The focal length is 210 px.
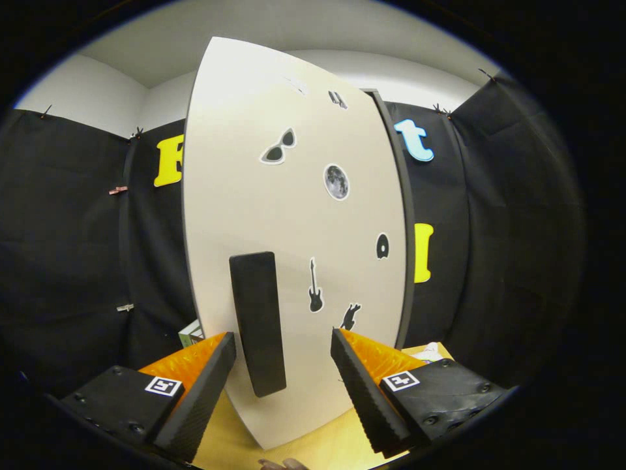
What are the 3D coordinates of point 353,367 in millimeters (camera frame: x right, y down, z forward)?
(25, 81, 94)

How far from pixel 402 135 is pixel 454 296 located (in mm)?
1025

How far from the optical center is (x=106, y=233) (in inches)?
26.46

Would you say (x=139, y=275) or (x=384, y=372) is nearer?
(x=384, y=372)

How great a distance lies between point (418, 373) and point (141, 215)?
1174mm

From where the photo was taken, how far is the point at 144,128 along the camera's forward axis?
865mm

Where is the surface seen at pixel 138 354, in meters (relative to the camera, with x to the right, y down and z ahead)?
(-0.904, 0.739, 0.674)

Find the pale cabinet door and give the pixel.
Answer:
(295, 215)

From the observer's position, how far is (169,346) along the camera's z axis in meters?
0.803

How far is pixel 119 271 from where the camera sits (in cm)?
70.9

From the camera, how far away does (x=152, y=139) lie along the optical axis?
2.727ft

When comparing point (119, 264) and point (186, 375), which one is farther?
point (119, 264)

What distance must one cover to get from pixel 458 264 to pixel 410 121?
0.915 m

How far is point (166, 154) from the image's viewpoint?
834 mm

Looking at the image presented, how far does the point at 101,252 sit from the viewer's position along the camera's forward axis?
2.053ft

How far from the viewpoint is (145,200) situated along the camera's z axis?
2.686 feet

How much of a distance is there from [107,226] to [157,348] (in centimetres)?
79.4

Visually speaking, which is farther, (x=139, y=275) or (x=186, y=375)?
(x=139, y=275)
